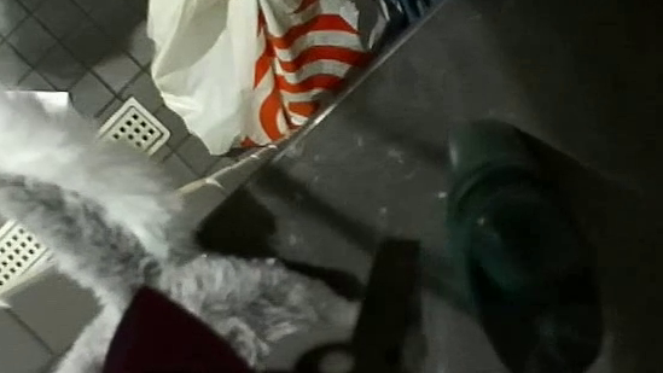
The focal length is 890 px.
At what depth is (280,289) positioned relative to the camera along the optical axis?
0.877 ft

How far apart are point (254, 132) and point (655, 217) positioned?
0.914 meters

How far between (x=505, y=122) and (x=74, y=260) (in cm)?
13.6

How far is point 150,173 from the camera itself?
0.874 feet

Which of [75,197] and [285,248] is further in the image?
[285,248]

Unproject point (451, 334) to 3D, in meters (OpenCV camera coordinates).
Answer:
(0.041, 0.051, 0.304)

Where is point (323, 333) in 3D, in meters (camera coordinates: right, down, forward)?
(-0.002, 0.044, 0.269)

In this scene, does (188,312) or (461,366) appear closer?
(188,312)

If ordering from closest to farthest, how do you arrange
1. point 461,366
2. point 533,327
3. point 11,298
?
point 533,327
point 461,366
point 11,298

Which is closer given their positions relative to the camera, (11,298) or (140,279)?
(140,279)

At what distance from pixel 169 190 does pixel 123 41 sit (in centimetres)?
98.5

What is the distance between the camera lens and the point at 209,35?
42.60 inches

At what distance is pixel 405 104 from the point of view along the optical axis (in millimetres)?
295

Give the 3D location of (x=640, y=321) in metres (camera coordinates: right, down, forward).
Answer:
(0.106, 0.047, 0.294)

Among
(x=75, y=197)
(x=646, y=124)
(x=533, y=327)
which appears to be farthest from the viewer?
(x=646, y=124)

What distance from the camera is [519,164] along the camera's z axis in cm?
18.0

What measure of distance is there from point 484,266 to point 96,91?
111.5cm

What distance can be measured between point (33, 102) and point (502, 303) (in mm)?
148

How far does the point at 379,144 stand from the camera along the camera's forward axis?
0.298 m

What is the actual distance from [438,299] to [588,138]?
0.075 m

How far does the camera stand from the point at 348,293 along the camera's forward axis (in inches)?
12.05

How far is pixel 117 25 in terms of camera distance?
1.209 meters

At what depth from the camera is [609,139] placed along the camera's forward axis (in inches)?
11.24
